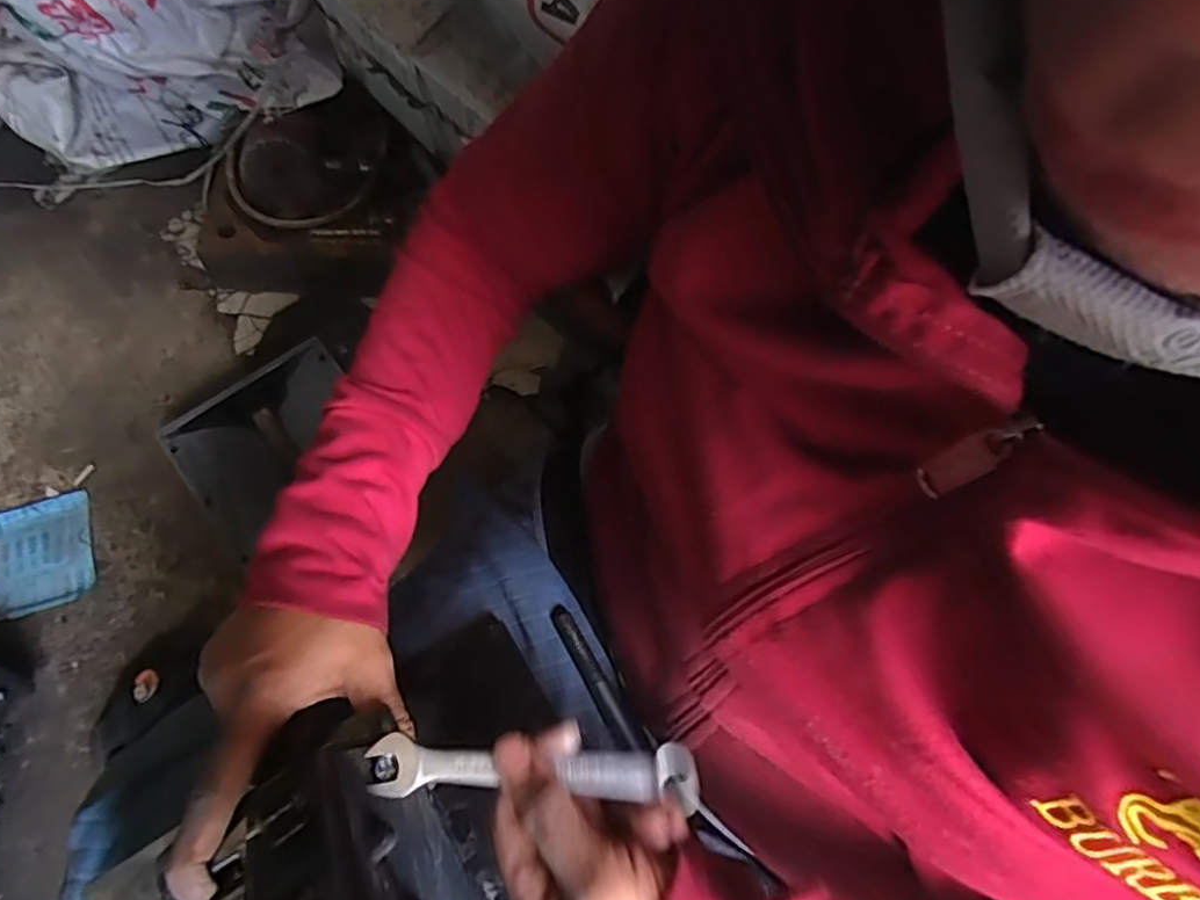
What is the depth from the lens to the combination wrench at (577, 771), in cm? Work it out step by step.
Edges: (364, 763), (698, 780)
Actual span parallel to the image plane ≈ 14.0 cm
Apparent span = √((698 − 364)² + (780 − 763)²) = 334 px
Focal length ≈ 650 px
Depth = focal length × actual span / apparent span = 650 × 14.0 / 334 = 27.2 cm
